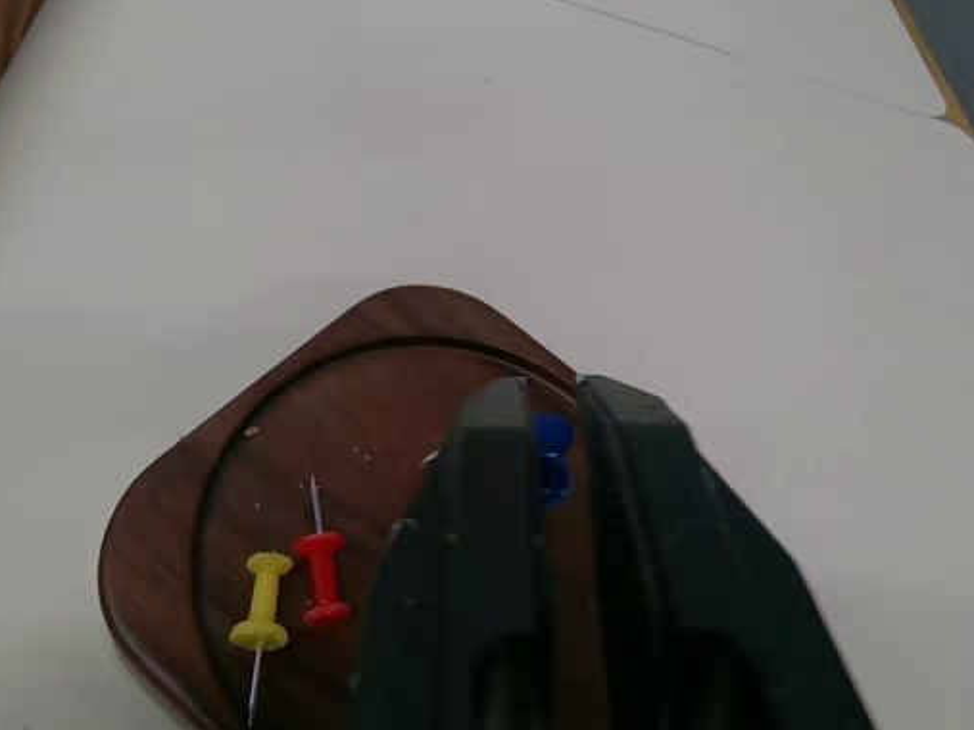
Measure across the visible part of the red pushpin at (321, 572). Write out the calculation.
Actual span ~ 2.4 cm
Edges: (314, 477), (326, 624)
Span in pixels = sqrt((326 - 314)**2 + (624 - 477)**2) = 147 px
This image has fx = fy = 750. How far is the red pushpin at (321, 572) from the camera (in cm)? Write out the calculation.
Depth = focal length * actual span / span in pixels = 750 * 2.4 / 147 = 12.2 cm
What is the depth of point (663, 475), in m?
0.07
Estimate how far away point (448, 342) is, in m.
0.15
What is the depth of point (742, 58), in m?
0.29
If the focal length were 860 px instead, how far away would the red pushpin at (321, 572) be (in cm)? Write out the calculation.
Depth = focal length * actual span / span in pixels = 860 * 2.4 / 147 = 14.0 cm
